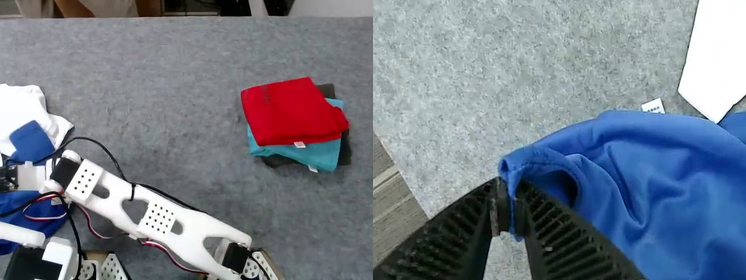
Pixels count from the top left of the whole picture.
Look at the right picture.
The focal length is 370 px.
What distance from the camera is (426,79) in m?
0.284

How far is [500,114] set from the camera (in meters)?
0.279

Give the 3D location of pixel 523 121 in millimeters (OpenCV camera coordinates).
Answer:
(-27, -14, 277)

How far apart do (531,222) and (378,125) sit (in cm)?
23.5

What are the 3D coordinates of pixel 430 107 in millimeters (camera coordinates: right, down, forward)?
(-103, -26, 285)

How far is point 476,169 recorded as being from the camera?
28.3cm

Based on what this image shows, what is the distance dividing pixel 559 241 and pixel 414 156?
0.739 feet

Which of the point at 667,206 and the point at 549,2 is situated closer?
the point at 667,206

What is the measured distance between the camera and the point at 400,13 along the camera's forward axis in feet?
0.933

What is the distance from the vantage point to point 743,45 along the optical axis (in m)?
0.248

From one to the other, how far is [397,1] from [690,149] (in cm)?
24.6

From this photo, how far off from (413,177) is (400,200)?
0.866 metres

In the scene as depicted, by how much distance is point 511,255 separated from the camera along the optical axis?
0.931 feet

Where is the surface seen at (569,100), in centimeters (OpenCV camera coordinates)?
(0.7, -2.9, 27.2)

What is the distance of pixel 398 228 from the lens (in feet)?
3.511

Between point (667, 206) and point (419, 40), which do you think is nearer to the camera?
point (667, 206)

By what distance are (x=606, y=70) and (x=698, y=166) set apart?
0.092 meters

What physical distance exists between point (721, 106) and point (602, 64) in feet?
0.272

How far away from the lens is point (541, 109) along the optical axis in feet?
0.901

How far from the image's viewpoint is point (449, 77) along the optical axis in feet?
0.925

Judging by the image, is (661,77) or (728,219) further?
(661,77)
